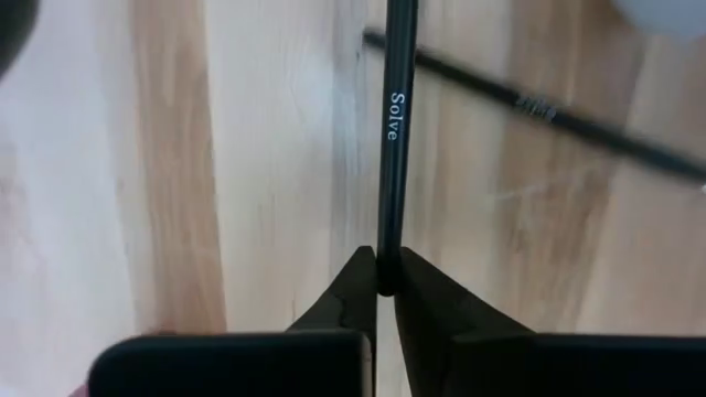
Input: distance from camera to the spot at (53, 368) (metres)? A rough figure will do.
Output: 0.18 metres.
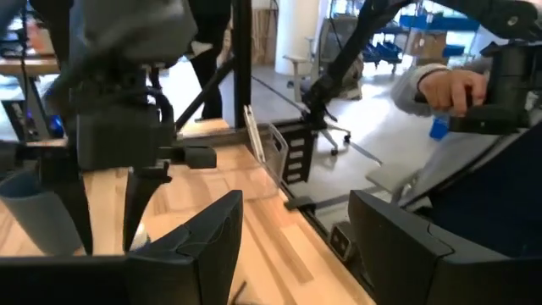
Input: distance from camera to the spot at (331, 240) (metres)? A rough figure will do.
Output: 0.44 metres.
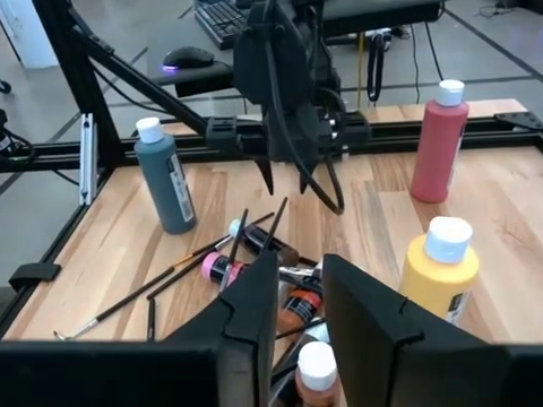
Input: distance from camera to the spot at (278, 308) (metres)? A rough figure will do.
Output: 0.38 metres.
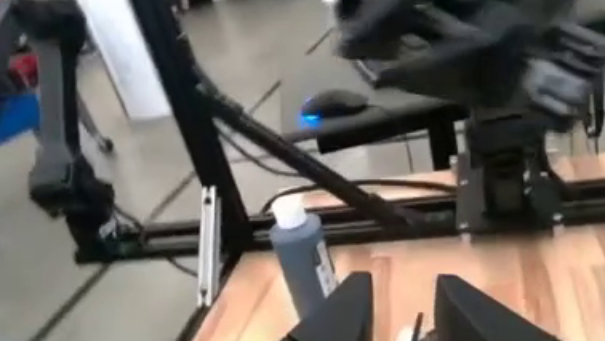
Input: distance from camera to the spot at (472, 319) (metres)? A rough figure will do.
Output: 0.08 metres.
